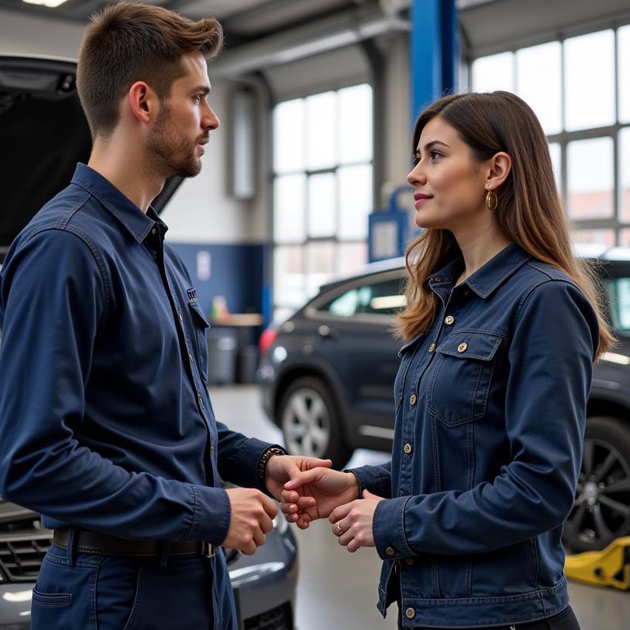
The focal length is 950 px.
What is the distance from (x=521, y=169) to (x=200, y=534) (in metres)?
0.83

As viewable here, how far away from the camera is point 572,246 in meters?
1.72

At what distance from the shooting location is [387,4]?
1115cm

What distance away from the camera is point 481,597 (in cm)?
155

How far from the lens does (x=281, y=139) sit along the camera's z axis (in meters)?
15.6

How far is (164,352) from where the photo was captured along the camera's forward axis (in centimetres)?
155

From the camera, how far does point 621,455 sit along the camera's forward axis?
476 centimetres

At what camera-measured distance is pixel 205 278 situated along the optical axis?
15.5 metres

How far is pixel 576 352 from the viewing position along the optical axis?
1.51 m

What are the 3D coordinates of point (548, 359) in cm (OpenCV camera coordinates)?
(36, 7, 149)

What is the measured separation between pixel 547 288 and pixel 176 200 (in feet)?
45.6

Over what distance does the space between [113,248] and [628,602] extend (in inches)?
142

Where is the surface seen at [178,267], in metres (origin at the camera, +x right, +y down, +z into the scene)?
(-0.27, -0.09, 1.85)

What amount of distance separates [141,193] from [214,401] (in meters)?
10.6

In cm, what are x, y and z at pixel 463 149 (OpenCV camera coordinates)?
(27, -30, 172)

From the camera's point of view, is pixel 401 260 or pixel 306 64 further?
pixel 306 64

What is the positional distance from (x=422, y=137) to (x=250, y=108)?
1434 cm

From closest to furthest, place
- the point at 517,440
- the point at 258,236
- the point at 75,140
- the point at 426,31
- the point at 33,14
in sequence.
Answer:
1. the point at 517,440
2. the point at 75,140
3. the point at 426,31
4. the point at 33,14
5. the point at 258,236

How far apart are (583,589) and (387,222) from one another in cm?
439

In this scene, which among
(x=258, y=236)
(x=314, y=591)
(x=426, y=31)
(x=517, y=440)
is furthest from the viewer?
(x=258, y=236)

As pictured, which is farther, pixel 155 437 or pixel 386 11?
pixel 386 11

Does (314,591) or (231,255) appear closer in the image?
(314,591)

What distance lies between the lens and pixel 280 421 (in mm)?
7026
